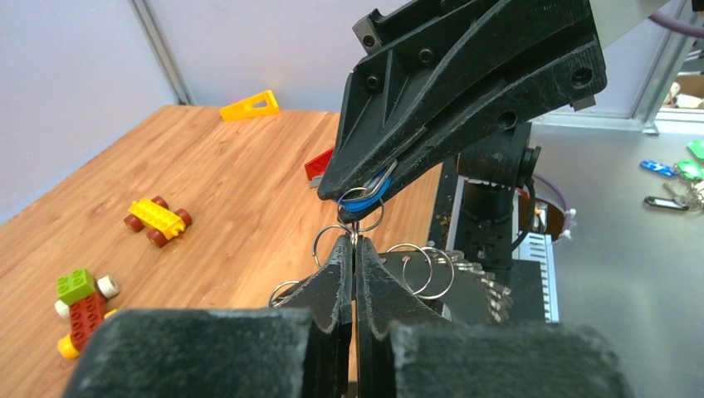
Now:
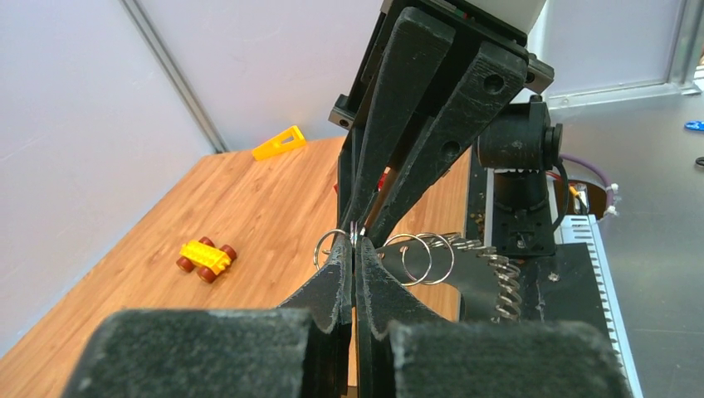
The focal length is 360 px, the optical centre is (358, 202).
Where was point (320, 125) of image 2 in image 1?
[295, 95]
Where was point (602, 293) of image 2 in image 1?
[546, 311]
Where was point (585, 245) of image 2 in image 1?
[538, 264]
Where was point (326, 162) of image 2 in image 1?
[299, 136]
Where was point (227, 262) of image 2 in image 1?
[182, 228]
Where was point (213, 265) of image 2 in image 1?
[166, 229]
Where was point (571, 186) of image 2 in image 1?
[534, 203]
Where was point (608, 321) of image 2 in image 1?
hidden
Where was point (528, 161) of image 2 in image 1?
[504, 175]
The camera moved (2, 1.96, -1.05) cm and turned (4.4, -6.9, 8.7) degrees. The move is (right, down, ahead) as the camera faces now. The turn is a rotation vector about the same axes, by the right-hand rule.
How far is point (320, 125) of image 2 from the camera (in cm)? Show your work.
In image 1: (295, 95)
Lens distortion: small
Without the rotation = (295, 95) rotated by (-4.4, 6.9, -8.7) degrees = (327, 133)
Shift in y = 133 - 125 = 8 px, too small to triangulate
Depth by eye ≈ 87.9 cm
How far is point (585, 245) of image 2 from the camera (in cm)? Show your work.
In image 1: (538, 264)
Lens distortion: small
Without the rotation = (538, 264) rotated by (-4.4, 6.9, -8.7) degrees = (609, 264)
Shift in x = 609 - 585 = 24 px
Pixels from centre = 609 - 358 = 251 px
Depth = (focal length * move right - pixels from centre * move ahead) / shift = (360 * 2 - 251 * (-1.05)) / 24 = (720 - (-263.55)) / 24 = 983.55 / 24 = 41.0 cm
